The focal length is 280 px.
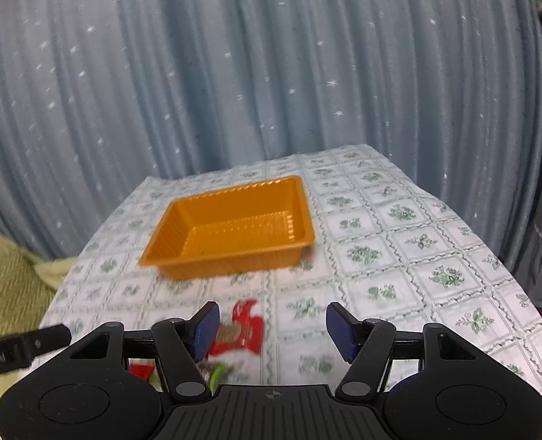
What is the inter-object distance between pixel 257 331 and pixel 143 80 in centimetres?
87.4

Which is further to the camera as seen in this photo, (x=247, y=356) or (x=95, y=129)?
(x=95, y=129)

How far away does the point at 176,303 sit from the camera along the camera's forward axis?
40.7 centimetres

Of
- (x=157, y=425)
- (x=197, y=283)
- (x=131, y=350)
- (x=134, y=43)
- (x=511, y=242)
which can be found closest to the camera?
(x=157, y=425)

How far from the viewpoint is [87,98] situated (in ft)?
2.558

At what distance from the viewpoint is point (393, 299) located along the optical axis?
1.085 ft

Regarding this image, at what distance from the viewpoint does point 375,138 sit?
0.928 m

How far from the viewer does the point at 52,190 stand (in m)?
0.966

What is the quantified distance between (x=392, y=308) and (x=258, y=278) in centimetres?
20.1

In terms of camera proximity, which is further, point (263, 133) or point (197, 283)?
point (263, 133)

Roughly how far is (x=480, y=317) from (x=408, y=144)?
2.767 feet

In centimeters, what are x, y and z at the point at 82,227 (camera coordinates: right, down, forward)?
(-84.1, 2.1, 105.7)

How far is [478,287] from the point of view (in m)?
0.299

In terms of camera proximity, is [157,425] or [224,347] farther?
[224,347]

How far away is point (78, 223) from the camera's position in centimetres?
105.0

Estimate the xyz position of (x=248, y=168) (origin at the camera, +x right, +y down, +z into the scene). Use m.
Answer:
(-0.069, -0.159, 0.860)

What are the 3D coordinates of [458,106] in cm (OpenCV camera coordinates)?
(70.4, -44.3, 83.5)

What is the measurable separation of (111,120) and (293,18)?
27.49 inches

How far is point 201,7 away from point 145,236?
69.0 cm

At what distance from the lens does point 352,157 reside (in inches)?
30.43

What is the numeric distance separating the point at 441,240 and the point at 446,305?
0.143 metres

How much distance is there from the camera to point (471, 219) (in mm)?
1142

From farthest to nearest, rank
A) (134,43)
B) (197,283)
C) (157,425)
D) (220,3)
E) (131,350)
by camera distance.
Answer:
1. (134,43)
2. (220,3)
3. (197,283)
4. (131,350)
5. (157,425)
